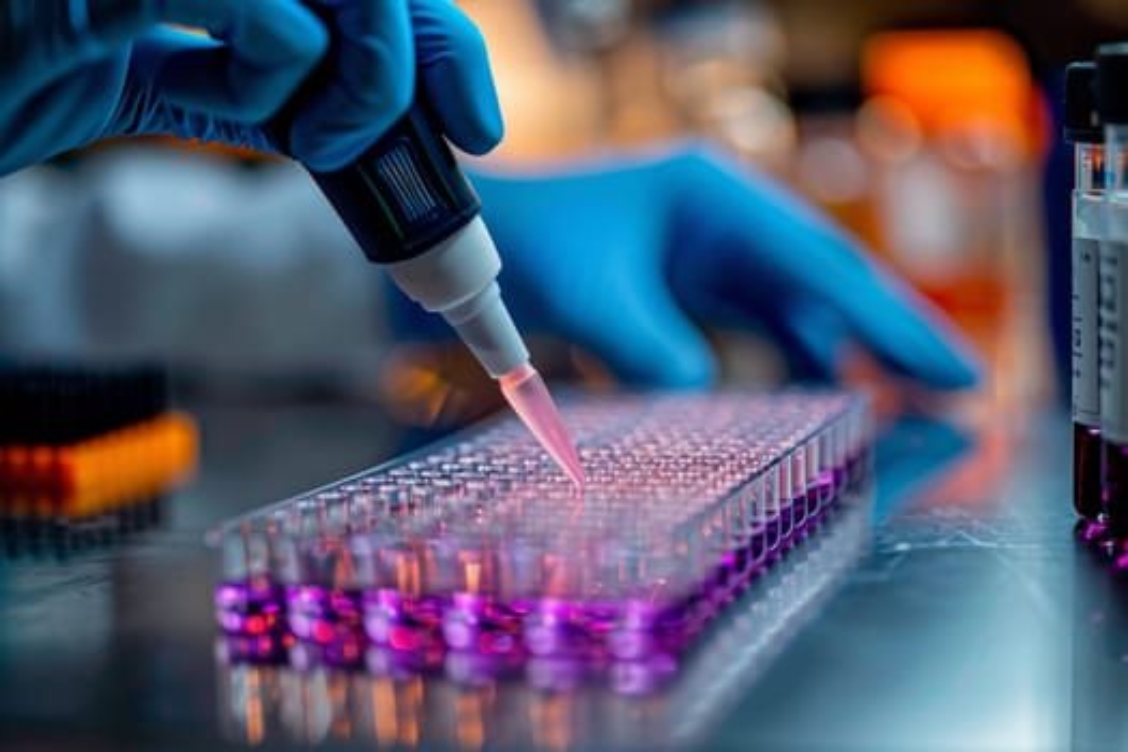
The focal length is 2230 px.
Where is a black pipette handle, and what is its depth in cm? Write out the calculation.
Pixel: (402, 190)
Edges: (355, 237), (447, 147)
Size in the image = √((447 - 355)² + (237 - 147)²) = 129 px
Actual size ≈ 2.2 cm
Distance = focal length × actual size / size in the image = 2230 × 2.2 / 129 = 38.0 cm
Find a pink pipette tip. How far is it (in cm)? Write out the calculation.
Pixel: (542, 417)
Edges: (512, 370), (583, 488)
Size in the image = √((583 - 512)² + (488 - 370)²) = 138 px
Actual size ≈ 2.5 cm
Distance = focal length × actual size / size in the image = 2230 × 2.5 / 138 = 40.4 cm
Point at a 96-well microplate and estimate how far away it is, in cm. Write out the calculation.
Pixel: (540, 533)
Edges: (218, 604), (869, 463)
Size in the image = √((869 - 218)² + (604 - 463)²) = 666 px
Actual size ≈ 10.8 cm
Distance = focal length × actual size / size in the image = 2230 × 10.8 / 666 = 36.2 cm
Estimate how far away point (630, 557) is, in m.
0.34
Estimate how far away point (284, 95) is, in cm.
37.2
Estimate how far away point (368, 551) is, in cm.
35.0
